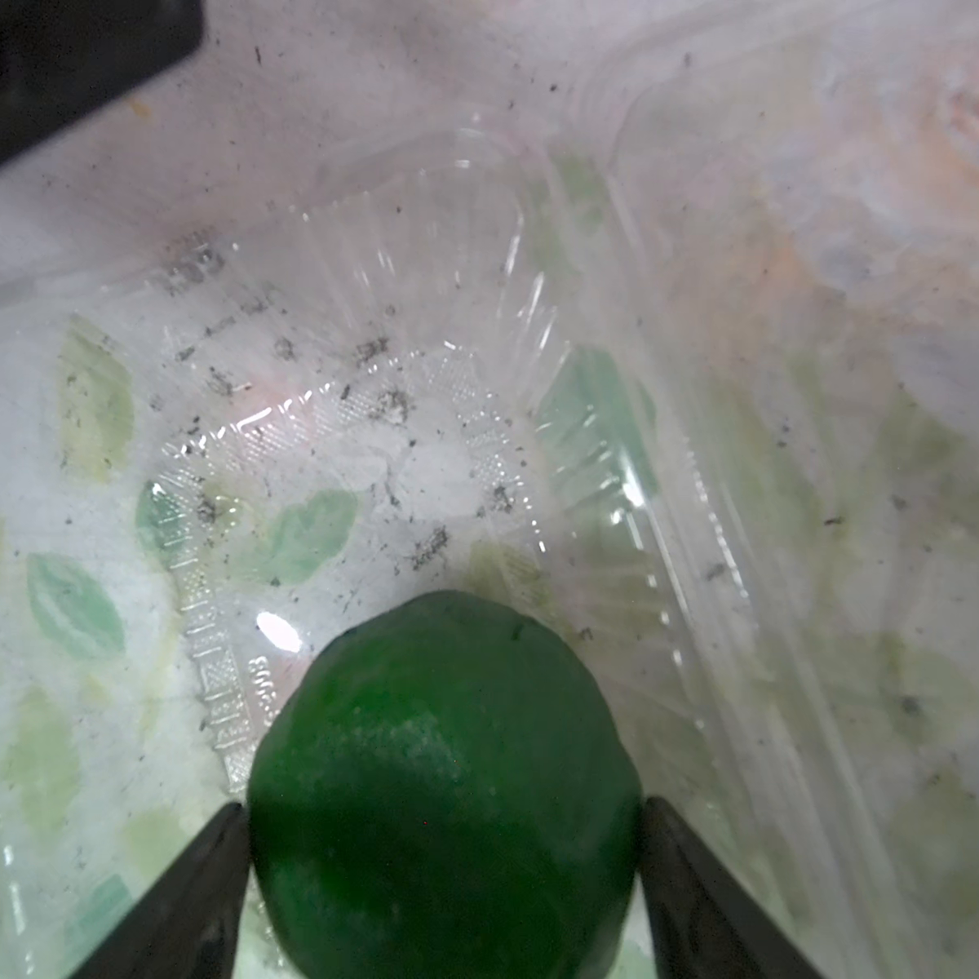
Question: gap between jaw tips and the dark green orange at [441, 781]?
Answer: ~20 millimetres.

